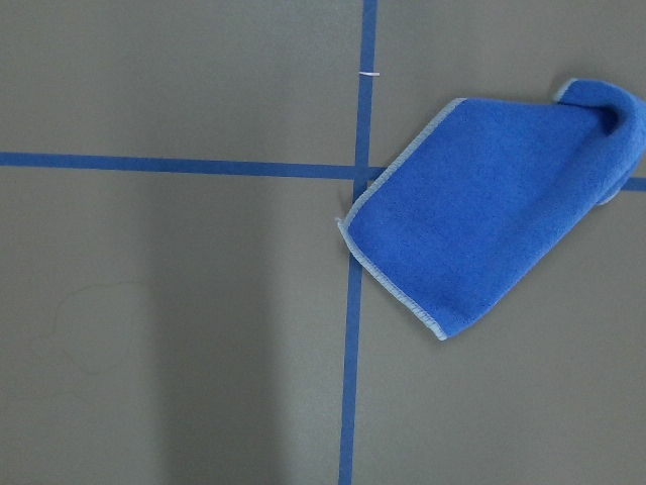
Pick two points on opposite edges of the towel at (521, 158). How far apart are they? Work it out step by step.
Physical span ≈ 20.2 cm
Opposite edges: (383, 284), (604, 83)
Span in pixels = √((604 - 383)² + (284 - 83)²) = 299 px
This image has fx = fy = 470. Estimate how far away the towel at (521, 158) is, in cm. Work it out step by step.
Depth = focal length × physical span / span in pixels = 470 × 20.2 / 299 = 31.8 cm
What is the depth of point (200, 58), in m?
0.345
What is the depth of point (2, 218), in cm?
35.5
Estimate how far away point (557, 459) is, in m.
0.359
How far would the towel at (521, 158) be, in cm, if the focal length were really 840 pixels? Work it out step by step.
Depth = focal length × physical span / span in pixels = 840 × 20.2 / 299 = 56.7 cm
